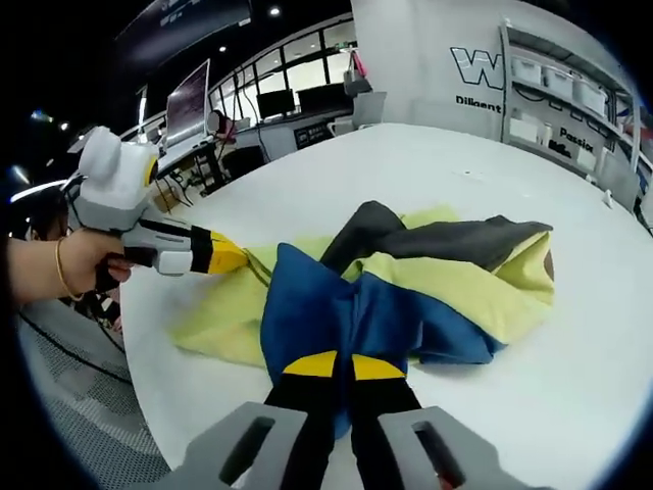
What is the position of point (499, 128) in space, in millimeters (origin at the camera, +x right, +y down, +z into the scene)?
(1751, -1396, 1548)

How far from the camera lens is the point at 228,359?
138 millimetres

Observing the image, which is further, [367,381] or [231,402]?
[231,402]

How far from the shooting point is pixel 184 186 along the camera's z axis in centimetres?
334.6

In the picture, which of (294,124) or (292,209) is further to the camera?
(294,124)

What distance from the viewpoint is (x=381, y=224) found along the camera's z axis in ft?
0.593

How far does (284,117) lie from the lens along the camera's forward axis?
7.000ft

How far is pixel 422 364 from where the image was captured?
125mm

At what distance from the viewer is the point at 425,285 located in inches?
4.99

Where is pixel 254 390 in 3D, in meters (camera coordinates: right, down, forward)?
(-0.060, 0.095, 0.121)

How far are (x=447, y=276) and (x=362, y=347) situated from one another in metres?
0.070

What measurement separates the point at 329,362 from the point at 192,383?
0.424 feet

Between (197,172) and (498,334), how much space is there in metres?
4.507

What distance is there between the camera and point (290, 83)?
3035 millimetres

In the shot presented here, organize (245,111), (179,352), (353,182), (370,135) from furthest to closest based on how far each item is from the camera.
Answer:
(245,111)
(370,135)
(353,182)
(179,352)

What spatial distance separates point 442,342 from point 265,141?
2.439 meters

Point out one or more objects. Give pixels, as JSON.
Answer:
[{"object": "thin bracelet", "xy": [58, 262]}]

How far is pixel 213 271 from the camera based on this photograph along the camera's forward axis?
178 millimetres
